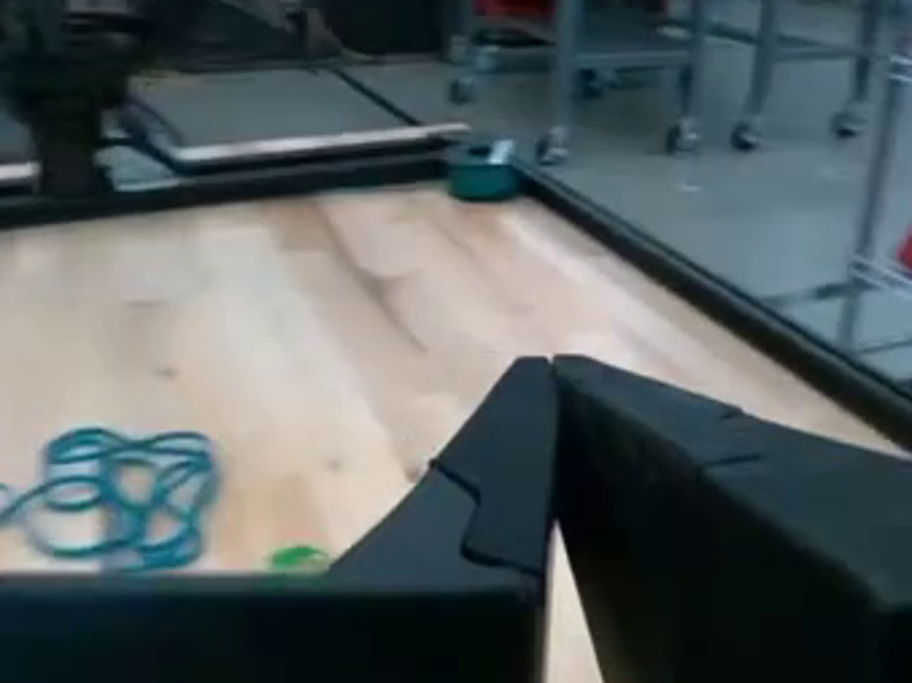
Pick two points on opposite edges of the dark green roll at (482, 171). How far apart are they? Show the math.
Real span ≈ 5.7 cm
Edge pixels: (449, 171), (516, 171)
Span in pixels = 516 − 449 = 67 px
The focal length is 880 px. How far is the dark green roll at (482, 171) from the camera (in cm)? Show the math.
Depth = focal length × real span / span in pixels = 880 × 5.7 / 67 = 74.9 cm
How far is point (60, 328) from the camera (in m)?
0.521
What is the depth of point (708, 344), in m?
0.513
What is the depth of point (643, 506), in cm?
7.2
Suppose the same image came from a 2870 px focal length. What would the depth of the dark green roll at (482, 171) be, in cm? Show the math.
Depth = focal length × real span / span in pixels = 2870 × 5.7 / 67 = 244.2 cm
